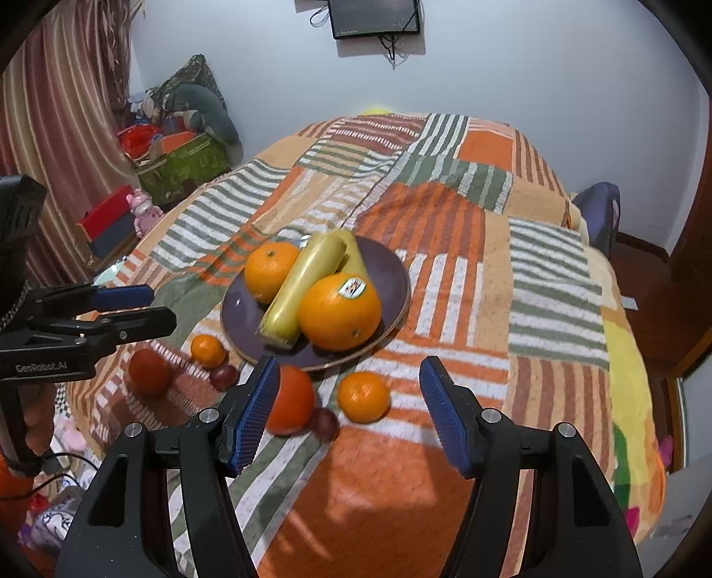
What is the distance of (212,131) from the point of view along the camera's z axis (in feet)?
4.14

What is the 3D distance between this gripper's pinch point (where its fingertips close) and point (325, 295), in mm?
71

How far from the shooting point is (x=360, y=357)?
0.22 meters

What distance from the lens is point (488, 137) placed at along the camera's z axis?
494mm

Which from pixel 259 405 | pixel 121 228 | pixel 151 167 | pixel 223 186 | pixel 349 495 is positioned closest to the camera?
pixel 259 405

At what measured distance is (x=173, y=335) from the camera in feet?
0.87

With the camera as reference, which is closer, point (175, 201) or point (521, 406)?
point (521, 406)

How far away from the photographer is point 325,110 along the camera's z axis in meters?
1.19

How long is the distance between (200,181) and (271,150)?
109.0 cm

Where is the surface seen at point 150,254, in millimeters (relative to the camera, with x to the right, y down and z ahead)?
(-333, -68, 375)

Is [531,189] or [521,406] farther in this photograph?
[531,189]

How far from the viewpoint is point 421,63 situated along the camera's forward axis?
88.5 centimetres

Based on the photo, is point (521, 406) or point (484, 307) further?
point (484, 307)

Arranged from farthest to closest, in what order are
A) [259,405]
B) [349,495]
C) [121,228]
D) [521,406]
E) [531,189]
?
[121,228] → [531,189] → [521,406] → [349,495] → [259,405]

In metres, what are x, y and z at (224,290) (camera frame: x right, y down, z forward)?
(-0.150, -0.005, 0.310)

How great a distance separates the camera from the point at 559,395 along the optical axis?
0.16 metres

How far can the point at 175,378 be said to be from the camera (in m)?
0.23

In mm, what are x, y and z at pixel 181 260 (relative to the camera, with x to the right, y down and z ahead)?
(-268, -55, 383)

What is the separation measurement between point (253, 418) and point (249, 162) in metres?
0.54

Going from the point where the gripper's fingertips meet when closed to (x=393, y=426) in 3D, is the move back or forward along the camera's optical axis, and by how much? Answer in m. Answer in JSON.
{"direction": "forward", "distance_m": 0.046}

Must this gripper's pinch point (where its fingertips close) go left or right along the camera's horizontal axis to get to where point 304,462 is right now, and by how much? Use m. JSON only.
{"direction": "left", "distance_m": 0.030}

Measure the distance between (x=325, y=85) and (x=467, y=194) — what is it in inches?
45.74

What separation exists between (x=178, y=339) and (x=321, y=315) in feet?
0.61

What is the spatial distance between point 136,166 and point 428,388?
6.143ft

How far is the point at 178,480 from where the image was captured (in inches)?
5.43

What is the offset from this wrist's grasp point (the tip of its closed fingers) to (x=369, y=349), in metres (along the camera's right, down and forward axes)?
(0.016, 0.009, 0.094)

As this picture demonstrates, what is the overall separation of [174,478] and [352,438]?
0.462 ft
